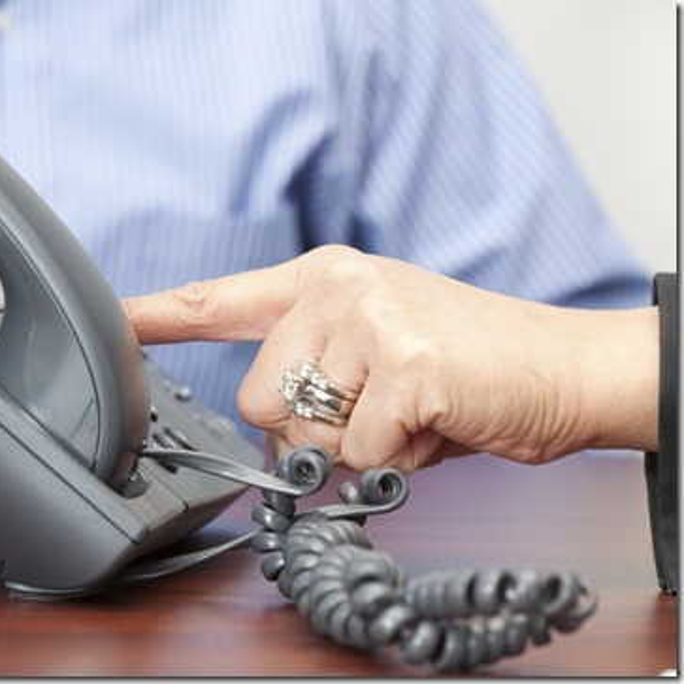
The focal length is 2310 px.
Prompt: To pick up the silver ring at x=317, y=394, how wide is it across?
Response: 0.7in.

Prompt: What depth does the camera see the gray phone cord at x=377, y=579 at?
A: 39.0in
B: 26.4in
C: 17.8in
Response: B: 26.4in

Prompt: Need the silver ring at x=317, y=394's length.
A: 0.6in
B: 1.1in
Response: B: 1.1in

